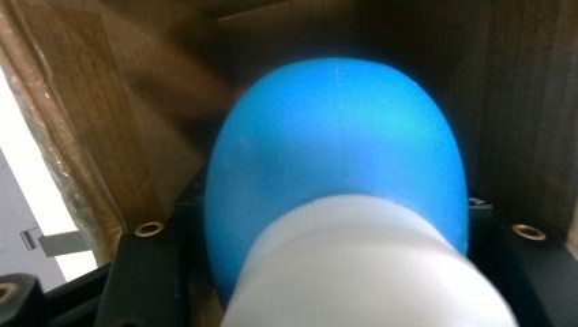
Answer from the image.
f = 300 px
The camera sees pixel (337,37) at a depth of 20 centimetres.
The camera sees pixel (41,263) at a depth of 29 centimetres.
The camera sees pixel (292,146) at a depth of 7 centimetres.
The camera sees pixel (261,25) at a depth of 19 centimetres.
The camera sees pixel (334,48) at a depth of 20 centimetres.
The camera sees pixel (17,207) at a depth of 28 centimetres.
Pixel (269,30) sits 19 centimetres from the camera.
